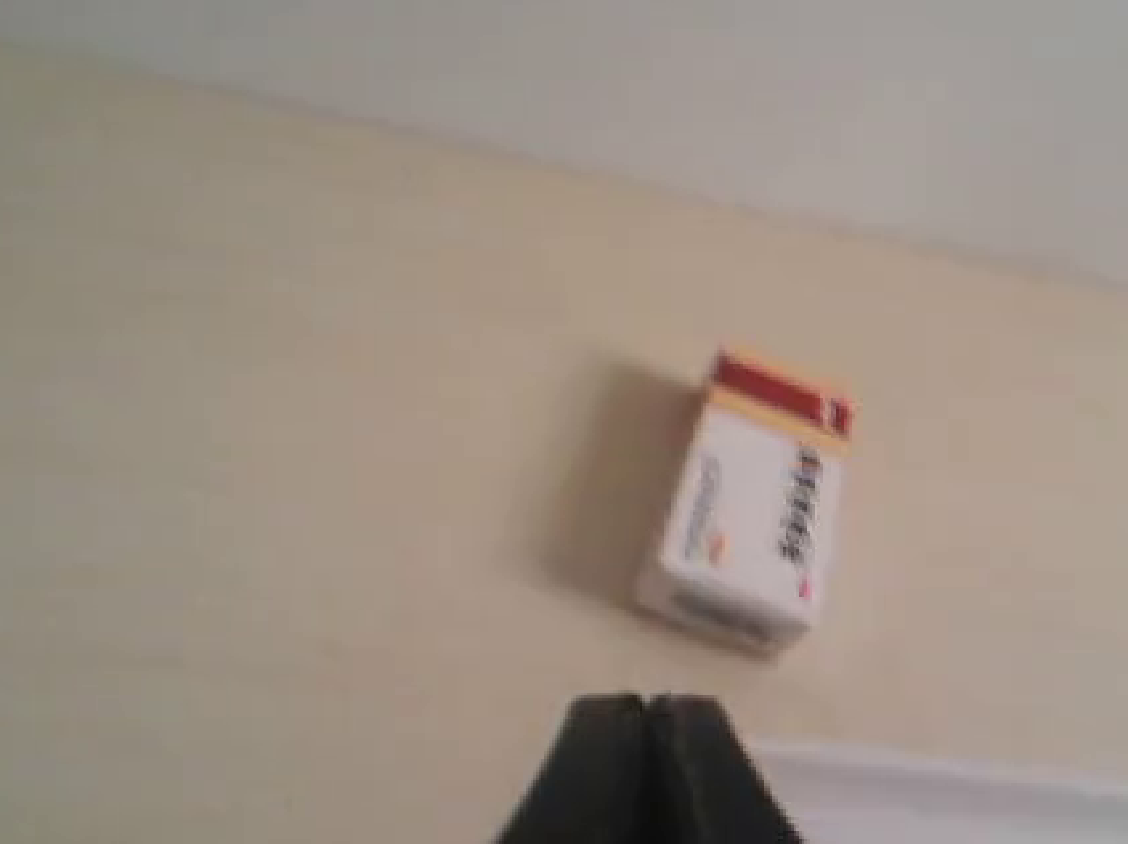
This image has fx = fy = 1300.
Is the box more than 10 centimeters wide, edge to edge? True or false?
Answer:
False
Depth to the box, please.
Answer:
45.9 centimeters
